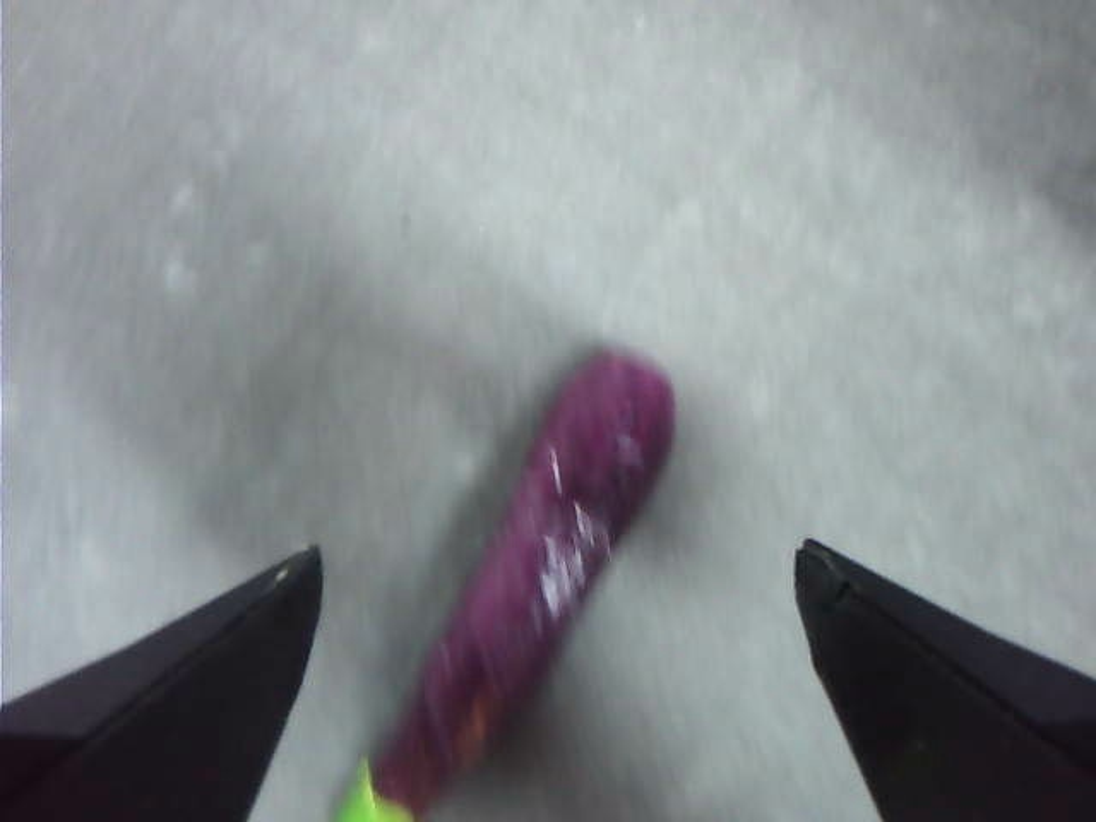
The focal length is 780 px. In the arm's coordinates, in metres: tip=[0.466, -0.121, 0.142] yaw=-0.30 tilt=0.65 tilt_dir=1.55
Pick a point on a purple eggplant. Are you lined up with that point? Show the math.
Purple eggplant: at (600, 452)
Where the gripper would land if lowered vertically: (643, 592)
Gap right in the image ≈ -0.007 m
Gap up in the image ≈ 0.039 m
Image right, in the arm's axes = (cos(yaw), sin(yaw)) = (cos(-0.30), sin(-0.30)) = (0.955, -0.296)
Image up, in the arm's axes = (-sin(yaw), cos(yaw)) = (0.296, 0.955)
Move = gap right × image right + gap up × image up = -0.007 × (0.955, -0.296) + 0.039 × (0.296, 0.955) = (0.005, 0.039) m
Target = tip + move = (0.466, -0.121) + (0.005, 0.039) = (0.471, -0.082) m
Distance to move = √(0.005² + 0.039²) = 0.039 m
Lined up (within 0.02 m)? 0.039 ≥ 0.02, so no
